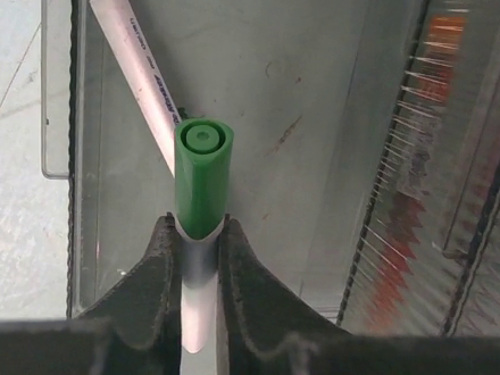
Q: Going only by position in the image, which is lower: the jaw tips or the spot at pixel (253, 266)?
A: The spot at pixel (253, 266).
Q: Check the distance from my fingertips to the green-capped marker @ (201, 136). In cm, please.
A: 5.3 centimeters.
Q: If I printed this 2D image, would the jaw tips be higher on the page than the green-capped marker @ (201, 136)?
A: No.
